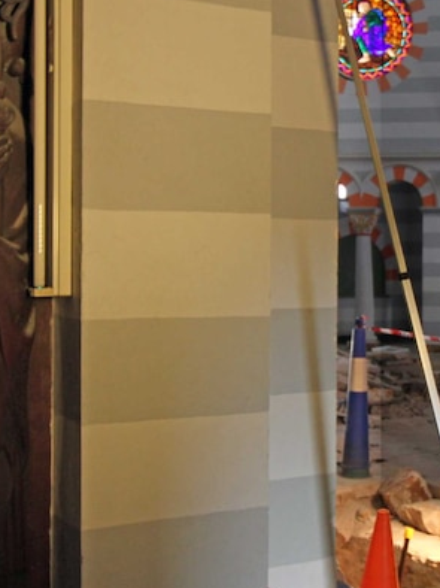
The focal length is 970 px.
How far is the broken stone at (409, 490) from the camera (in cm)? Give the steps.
Endpoints: (383, 505), (424, 478)
Physical span ≈ 29.9 cm
Span in the image = √((424 - 383)² + (505 - 478)²) = 49 px
Distance from the camera = focal length × physical span / span in the image = 970 × 29.9 / 49 = 591.9 cm
